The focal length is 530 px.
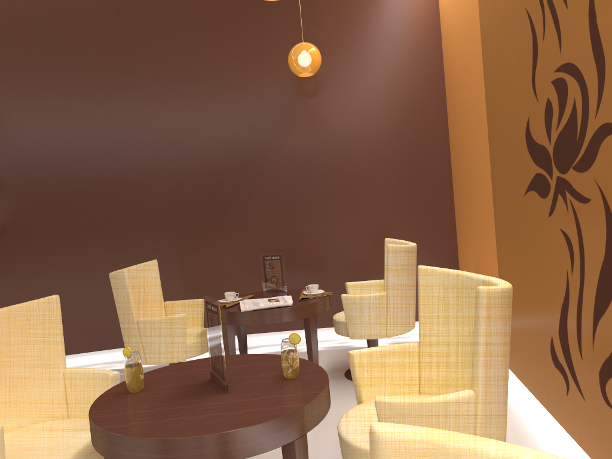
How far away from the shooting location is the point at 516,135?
3.05 m

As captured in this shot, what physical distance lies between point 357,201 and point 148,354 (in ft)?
8.44

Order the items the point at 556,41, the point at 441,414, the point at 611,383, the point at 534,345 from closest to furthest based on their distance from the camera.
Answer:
the point at 441,414 → the point at 611,383 → the point at 556,41 → the point at 534,345

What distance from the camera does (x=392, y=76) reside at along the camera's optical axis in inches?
205

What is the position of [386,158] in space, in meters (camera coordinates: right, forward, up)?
(0.80, 5.24, 0.71)

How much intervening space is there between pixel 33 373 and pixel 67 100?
348 cm

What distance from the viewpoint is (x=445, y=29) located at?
491cm

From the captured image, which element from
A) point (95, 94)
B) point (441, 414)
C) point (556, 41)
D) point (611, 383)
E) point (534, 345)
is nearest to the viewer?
point (441, 414)

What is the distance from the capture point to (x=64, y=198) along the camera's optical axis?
513 cm

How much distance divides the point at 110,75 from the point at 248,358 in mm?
3892

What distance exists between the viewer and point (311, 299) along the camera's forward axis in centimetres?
371

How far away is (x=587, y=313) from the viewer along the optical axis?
2256 mm

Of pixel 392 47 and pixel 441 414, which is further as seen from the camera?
pixel 392 47

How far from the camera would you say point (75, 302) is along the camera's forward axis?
5165 mm

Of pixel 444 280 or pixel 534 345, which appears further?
pixel 534 345

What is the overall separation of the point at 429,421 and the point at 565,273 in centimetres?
120

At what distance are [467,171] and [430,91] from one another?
1130 mm

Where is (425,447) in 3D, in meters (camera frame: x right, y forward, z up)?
(0.15, 0.68, -0.28)

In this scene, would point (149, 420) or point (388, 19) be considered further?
point (388, 19)

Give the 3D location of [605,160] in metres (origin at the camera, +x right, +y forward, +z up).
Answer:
(1.12, 1.98, 0.26)

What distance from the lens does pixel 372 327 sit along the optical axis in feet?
12.3

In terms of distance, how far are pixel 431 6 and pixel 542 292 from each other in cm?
341

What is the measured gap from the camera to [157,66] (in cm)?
523
